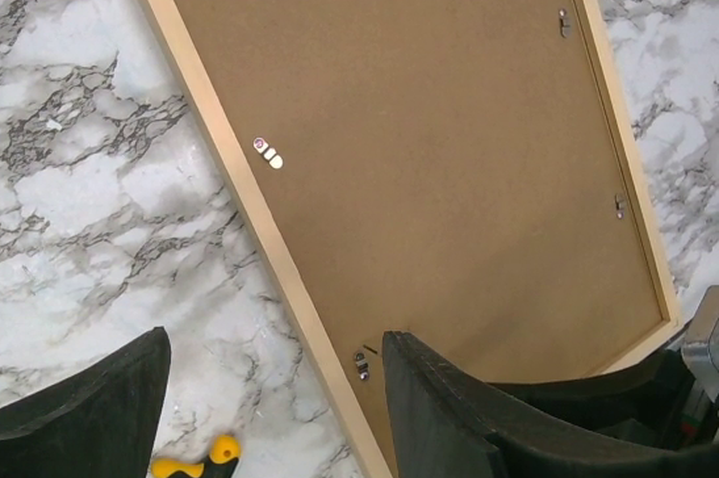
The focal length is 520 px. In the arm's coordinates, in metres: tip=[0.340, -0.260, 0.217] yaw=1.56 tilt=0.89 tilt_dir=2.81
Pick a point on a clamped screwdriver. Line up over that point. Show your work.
Clamped screwdriver: at (212, 474)
Spot straight below the gripper: (182, 298)
Error right in the picture ≈ 0.015 m
Error up in the picture ≈ -0.117 m
Picture right, in the arm's axes = (cos(yaw), sin(yaw)) = (cos(1.56), sin(1.56)) = (0.011, 1.000)
Picture up, in the arm's axes = (-sin(yaw), cos(yaw)) = (-1.000, 0.011)
Move = error right * picture right + error up * picture up = 0.015 * (0.011, 1.000) + (-0.117) * (-1.000, 0.011) = (0.117, 0.014) m
Goal = tip + move = (0.340, -0.260) + (0.117, 0.014) = (0.457, -0.246) m
Distance to move = sqrt(0.117^2 + 0.014^2) = 0.118 m
Lined up to begin with (within 0.02 m)? 0.118 >= 0.02, so no
